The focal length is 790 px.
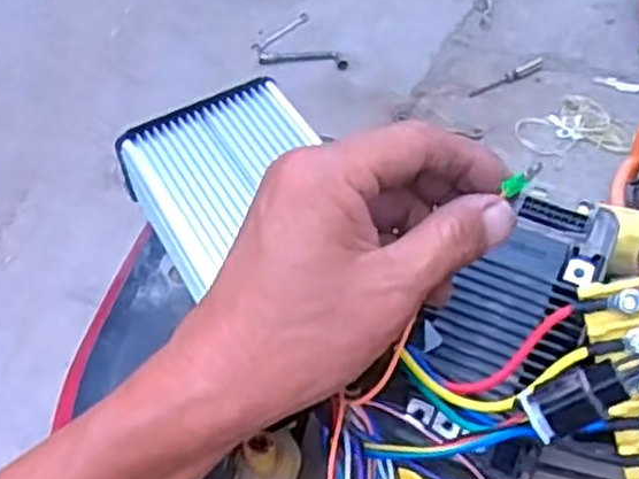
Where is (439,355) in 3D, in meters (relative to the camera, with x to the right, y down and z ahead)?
(0.058, 0.056, 0.384)

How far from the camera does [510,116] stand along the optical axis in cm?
135.8

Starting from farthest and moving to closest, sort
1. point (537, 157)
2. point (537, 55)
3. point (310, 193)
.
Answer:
point (537, 55) → point (537, 157) → point (310, 193)

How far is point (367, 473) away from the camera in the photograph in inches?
12.60

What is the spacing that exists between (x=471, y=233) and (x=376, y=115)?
1107 mm

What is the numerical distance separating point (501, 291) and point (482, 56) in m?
1.134

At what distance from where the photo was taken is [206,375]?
27.5cm

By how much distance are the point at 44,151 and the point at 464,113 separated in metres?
0.709

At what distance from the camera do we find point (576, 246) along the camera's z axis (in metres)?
0.402

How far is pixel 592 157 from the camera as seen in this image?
1.292m

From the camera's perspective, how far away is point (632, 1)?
1493 millimetres

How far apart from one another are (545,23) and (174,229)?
1246 millimetres

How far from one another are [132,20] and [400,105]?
0.559 m

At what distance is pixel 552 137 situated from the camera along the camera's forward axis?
4.343 feet

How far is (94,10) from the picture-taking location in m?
1.544

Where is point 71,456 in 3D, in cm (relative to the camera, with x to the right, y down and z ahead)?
(-8.5, 7.4, 26.7)

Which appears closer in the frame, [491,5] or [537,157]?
[537,157]

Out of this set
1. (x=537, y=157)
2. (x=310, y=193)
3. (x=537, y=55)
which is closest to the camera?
(x=310, y=193)

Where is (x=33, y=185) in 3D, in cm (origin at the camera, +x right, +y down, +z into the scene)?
(-45.5, -8.6, 124.8)

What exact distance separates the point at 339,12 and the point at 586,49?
1.543 ft

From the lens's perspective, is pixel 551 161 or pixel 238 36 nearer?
pixel 551 161

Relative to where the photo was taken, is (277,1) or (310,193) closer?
(310,193)

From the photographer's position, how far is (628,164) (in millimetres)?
1147
